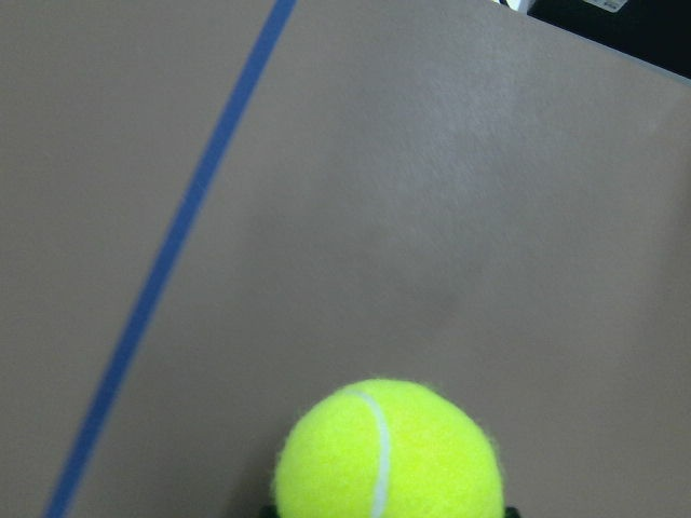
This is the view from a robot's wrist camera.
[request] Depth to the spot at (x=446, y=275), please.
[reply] In camera coordinates, the spot at (x=446, y=275) has a depth of 25.9 cm.
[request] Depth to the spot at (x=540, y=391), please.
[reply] In camera coordinates, the spot at (x=540, y=391) has a depth of 25.5 cm.
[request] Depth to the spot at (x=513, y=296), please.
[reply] In camera coordinates, the spot at (x=513, y=296) has a depth of 26.0 cm.
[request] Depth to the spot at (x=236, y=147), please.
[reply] In camera coordinates, the spot at (x=236, y=147) has a depth of 26.0 cm.
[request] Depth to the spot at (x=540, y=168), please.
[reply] In camera coordinates, the spot at (x=540, y=168) has a depth of 26.7 cm.
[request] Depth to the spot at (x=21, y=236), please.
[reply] In camera coordinates, the spot at (x=21, y=236) has a depth of 25.1 cm.
